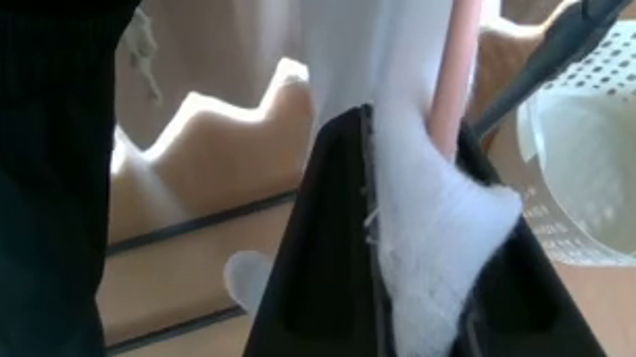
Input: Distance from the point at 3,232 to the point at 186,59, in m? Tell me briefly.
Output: Around 0.813 m, point to point.
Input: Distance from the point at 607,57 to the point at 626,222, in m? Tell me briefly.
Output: Around 0.329 m, point to point.
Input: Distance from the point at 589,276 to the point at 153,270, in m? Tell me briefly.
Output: Around 0.797 m, point to point.
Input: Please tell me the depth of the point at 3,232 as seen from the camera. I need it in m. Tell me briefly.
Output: Close to 0.252 m.
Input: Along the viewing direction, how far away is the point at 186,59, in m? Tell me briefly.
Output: It's about 1.035 m away.
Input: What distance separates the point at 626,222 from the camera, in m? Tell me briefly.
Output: Its depth is about 1.244 m.
